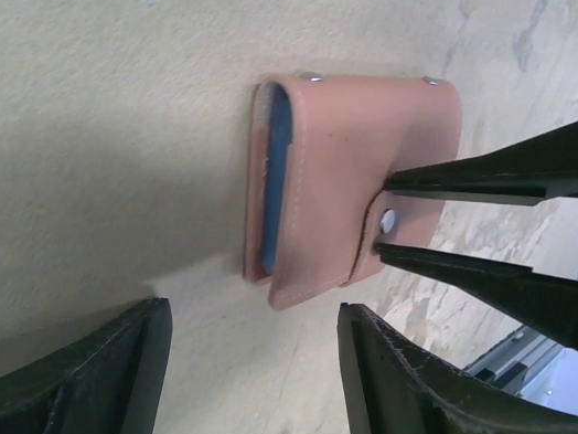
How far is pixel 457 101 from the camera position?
0.681ft

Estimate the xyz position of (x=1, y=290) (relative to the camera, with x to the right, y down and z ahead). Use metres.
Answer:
(-0.071, 0.018, 0.115)

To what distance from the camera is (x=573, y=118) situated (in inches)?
15.05

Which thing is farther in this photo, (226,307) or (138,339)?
(226,307)

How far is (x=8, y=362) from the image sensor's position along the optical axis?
0.122 metres

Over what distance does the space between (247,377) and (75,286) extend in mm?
92

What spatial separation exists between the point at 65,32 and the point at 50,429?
8.5 centimetres

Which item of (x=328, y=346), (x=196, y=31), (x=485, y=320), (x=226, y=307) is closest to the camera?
(x=196, y=31)

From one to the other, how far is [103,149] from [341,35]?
0.311ft

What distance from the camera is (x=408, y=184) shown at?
177 millimetres

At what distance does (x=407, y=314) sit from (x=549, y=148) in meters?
0.168

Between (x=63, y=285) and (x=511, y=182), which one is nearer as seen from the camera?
(x=63, y=285)

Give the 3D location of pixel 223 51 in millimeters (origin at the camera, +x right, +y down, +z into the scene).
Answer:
(-19, -48, 139)

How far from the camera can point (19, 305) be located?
0.119m

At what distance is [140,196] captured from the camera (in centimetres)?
13.4

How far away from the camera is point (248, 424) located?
0.677ft

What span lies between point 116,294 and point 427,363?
91 millimetres

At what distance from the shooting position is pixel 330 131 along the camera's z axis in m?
0.151

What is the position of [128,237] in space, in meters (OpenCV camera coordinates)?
(-0.046, 0.006, 0.136)

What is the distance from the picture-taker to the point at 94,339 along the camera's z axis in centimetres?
10.2

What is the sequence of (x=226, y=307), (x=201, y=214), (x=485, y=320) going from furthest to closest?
(x=485, y=320) → (x=226, y=307) → (x=201, y=214)
